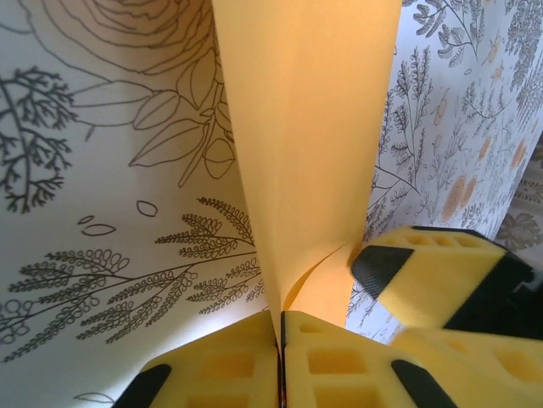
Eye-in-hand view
find the forward offset of the orange-yellow paper @ <306, 63> from the fingertips along the approach axis
1 inch
Is the gripper pointing at the orange-yellow paper @ <306, 63> tightly enough, meaning within 2 inches?
Options: Yes | No
No
